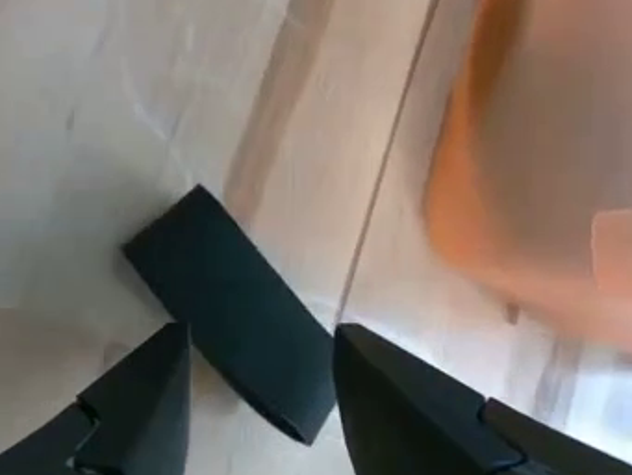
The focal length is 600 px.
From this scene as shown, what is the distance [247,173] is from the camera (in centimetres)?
12.9

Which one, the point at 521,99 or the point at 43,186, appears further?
the point at 521,99

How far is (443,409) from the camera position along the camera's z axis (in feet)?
0.25

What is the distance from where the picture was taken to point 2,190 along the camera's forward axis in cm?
9.2

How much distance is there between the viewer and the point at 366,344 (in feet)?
0.33

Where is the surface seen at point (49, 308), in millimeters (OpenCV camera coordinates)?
(-46, 12, 98)

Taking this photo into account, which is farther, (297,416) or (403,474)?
(297,416)

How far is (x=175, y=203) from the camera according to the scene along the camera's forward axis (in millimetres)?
116

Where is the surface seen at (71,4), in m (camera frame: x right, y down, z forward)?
(-0.042, -0.040, 0.099)

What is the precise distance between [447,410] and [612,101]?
98 millimetres

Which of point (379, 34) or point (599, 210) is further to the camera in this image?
point (379, 34)

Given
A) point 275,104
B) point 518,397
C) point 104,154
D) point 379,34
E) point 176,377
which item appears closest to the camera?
point 176,377

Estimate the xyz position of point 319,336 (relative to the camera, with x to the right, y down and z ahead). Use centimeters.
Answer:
(0.0, 2.1, 13.1)

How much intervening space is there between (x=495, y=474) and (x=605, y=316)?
4.55 inches

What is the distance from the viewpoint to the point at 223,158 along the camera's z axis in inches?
4.88

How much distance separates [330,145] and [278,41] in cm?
2.7

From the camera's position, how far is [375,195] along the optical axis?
160mm

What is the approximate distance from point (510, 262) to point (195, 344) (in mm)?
85

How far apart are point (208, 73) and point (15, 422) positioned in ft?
0.25

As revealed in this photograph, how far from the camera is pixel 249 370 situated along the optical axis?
0.387ft

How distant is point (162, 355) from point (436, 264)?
111 millimetres

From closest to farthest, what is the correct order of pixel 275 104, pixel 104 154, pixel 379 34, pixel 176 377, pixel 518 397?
pixel 176 377, pixel 104 154, pixel 275 104, pixel 379 34, pixel 518 397

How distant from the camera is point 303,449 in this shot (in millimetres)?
146
